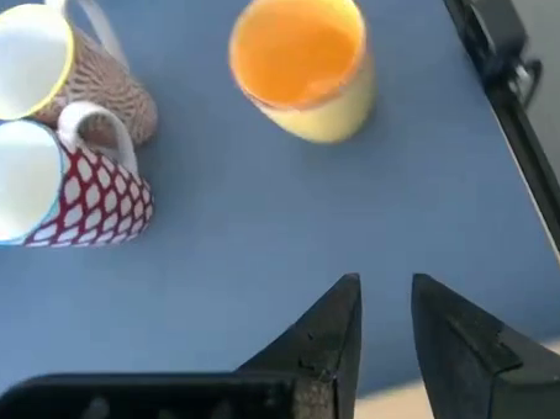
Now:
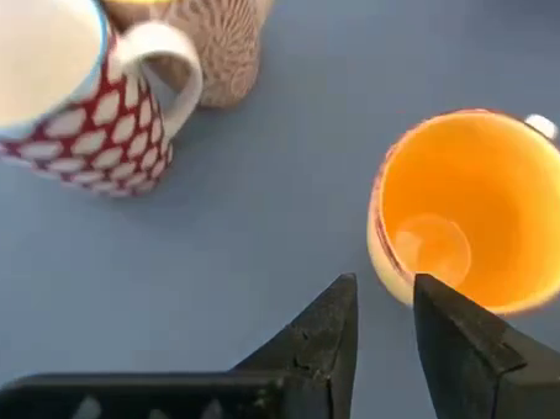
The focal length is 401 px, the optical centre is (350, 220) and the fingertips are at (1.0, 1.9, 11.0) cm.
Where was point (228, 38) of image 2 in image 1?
[113, 86]
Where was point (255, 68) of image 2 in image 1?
[147, 94]
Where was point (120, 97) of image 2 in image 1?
[77, 178]
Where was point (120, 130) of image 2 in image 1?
[89, 198]
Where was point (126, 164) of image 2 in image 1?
[109, 217]
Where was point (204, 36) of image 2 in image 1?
[98, 94]
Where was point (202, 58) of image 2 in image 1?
[109, 109]
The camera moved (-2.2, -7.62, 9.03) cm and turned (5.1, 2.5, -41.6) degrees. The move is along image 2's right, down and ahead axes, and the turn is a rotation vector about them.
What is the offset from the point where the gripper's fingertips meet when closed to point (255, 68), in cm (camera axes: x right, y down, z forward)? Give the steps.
Match in image 1: (147, 94)
Lens distortion: small
With the camera's turn undone = (147, 94) rotated by (-5.1, -2.5, 41.6) degrees = (255, 22)
Parallax in y = 22 - 68 = -46 px
Pixels from centre = 22 - 220 = -198 px
Depth = (focal length * move down - pixels from centre * move ahead) / parallax = (401 * (-7.62) - (-198) * 9.03) / (-46) = (-3055.62 - (-1787.94)) / (-46) = -1267.68 / (-46) = 27.6 cm
Right of the camera = (x - centre x) * depth / focal length = (255 - 350) * 27.6 / 401 = -6.5 cm
Down from the camera = (y - centre y) * depth / focal length = (68 - 220) * 27.6 / 401 = -10.5 cm
Offset = (right, down, depth) - fingertips = (-6.5, -10.5, 27.6) - (1.0, 1.9, 11.0) = (-7.5, -12.4, 16.6) cm
Between the fingers? no
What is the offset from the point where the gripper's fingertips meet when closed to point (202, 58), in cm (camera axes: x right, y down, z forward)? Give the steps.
Match in image 1: (109, 109)
Lens distortion: small
With the camera's turn undone = (109, 109) rotated by (-5.1, -2.5, 41.6) degrees = (217, 7)
Parallax in y = 7 - 58 = -51 px
Pixels from centre = 7 - 220 = -213 px
Depth = (focal length * move down - pixels from centre * move ahead) / parallax = (401 * (-7.62) - (-213) * 9.03) / (-51) = (-3055.62 - (-1923.39)) / (-51) = -1132.23 / (-51) = 22.2 cm
Right of the camera: about -8.2 cm
Down from the camera: about -9.1 cm
Offset = (right, down, depth) - fingertips = (-8.2, -9.1, 22.2) - (1.0, 1.9, 11.0) = (-9.2, -11.0, 11.2) cm
Between the fingers? no
